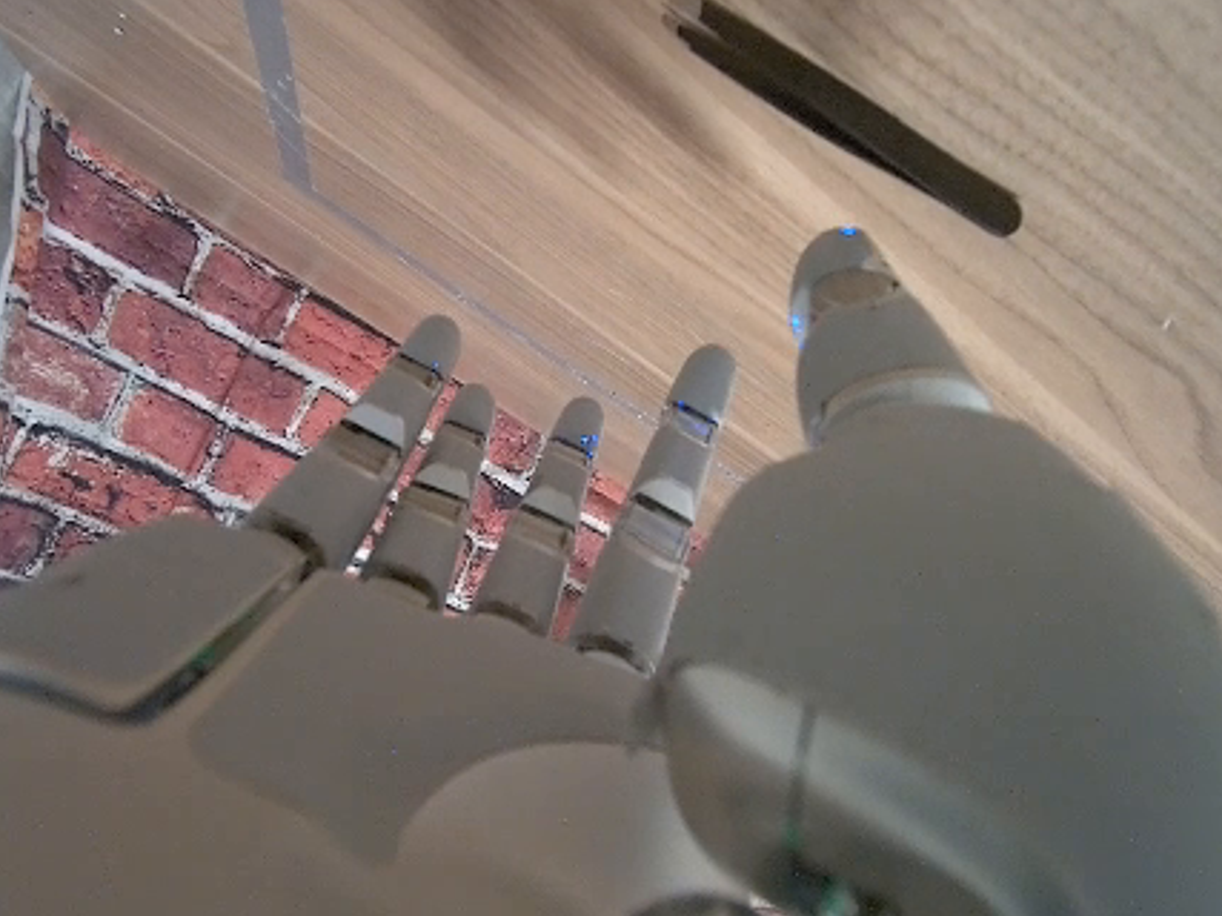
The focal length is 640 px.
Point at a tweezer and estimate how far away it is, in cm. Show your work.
Location: (839, 113)
Edges: (667, 1), (1018, 229)
Apparent size = √((1018 − 667)² + (229 − 1)²) = 419 px
Actual size ≈ 9.8 cm
Distance from the camera = focal length × actual size / apparent size = 640 × 9.8 / 419 = 15.0 cm
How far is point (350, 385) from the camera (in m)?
0.652
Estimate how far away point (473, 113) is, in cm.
22.5
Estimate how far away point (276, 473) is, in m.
0.639
